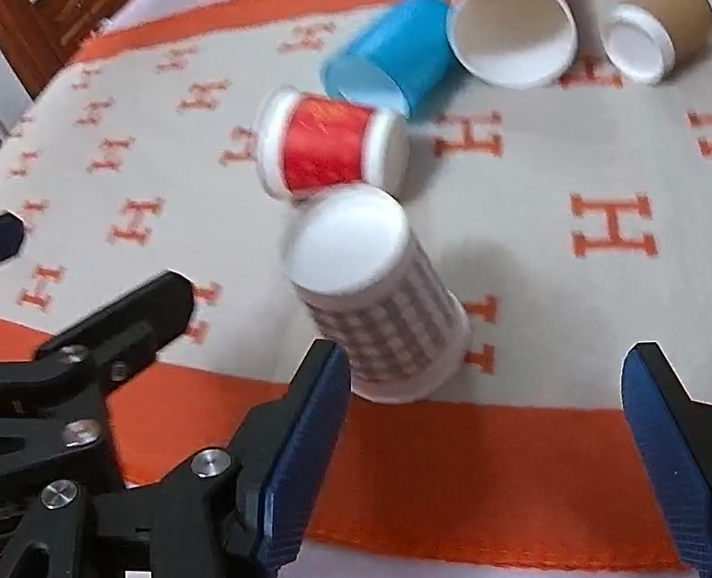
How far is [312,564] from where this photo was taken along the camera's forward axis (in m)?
0.236

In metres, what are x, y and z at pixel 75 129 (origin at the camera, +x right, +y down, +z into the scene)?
(-0.331, -0.165, 0.557)

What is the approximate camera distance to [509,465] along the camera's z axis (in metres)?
0.231

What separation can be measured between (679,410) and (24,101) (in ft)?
5.703

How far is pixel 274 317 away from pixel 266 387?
0.144 ft

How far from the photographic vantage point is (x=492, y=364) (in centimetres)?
26.0

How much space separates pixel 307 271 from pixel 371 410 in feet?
0.282

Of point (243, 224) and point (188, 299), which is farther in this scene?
point (243, 224)

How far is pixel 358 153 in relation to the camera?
30.4 cm

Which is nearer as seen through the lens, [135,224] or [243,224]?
[243,224]

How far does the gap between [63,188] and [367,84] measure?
1.098 ft

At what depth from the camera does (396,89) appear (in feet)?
1.111

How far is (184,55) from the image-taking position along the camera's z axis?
56.3 cm

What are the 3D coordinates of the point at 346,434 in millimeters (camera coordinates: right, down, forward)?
(-7, 71, 266)

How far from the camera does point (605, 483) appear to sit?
0.692ft

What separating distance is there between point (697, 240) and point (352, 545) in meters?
0.234

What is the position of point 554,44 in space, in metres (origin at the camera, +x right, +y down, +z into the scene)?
(0.131, -0.166, 0.332)

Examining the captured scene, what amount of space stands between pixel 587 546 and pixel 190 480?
185 mm

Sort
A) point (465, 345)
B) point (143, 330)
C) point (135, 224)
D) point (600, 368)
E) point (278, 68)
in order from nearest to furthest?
point (143, 330)
point (600, 368)
point (465, 345)
point (135, 224)
point (278, 68)

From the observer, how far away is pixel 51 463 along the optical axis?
84 millimetres

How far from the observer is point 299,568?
237 mm

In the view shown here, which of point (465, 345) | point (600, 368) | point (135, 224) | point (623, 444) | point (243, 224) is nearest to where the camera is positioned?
point (623, 444)

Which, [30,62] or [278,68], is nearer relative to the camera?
[278,68]
